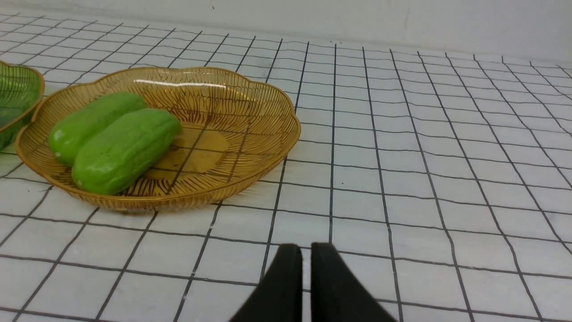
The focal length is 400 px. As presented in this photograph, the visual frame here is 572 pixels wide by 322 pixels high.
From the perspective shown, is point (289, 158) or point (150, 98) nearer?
point (289, 158)

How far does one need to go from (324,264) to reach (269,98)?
1.232 ft

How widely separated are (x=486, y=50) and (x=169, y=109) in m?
0.57

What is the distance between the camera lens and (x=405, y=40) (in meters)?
0.74

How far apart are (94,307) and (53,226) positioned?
3.67 inches

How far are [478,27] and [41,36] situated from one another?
2.403 ft

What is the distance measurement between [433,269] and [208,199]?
0.18 meters

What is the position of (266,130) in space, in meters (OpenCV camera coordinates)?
(-0.032, -0.042, 0.448)

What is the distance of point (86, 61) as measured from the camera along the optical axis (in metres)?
0.59

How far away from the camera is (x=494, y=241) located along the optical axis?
13.48 inches

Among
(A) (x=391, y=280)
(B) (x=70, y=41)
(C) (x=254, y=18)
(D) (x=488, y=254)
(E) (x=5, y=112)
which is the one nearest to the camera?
(A) (x=391, y=280)

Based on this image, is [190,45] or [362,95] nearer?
[362,95]

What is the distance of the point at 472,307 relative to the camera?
28.6 cm

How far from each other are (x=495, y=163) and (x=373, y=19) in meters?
0.39

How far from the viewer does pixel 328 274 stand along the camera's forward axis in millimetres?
95

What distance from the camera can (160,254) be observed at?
12.00 inches

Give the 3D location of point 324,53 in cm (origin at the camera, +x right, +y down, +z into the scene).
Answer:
(5.0, -19.5, 69.2)

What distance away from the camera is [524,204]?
0.39 m

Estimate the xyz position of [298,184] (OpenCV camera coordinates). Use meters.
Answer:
(0.004, 0.015, 0.387)

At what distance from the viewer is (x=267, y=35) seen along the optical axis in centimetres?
74.7

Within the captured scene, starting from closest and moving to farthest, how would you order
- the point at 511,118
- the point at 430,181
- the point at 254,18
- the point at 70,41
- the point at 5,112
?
1. the point at 430,181
2. the point at 5,112
3. the point at 511,118
4. the point at 70,41
5. the point at 254,18

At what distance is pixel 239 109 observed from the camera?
0.47 meters

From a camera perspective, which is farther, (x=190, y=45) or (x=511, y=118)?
(x=190, y=45)
